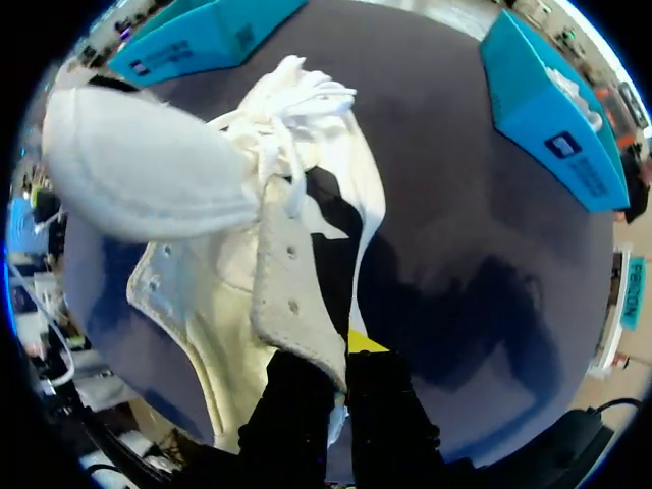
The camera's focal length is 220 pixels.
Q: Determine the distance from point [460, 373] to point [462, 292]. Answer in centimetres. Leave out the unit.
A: 11.4
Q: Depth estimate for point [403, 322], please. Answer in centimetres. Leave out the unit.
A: 21.7
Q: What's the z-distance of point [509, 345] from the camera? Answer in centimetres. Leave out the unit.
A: 21.6
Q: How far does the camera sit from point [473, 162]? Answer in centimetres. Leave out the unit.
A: 22.0
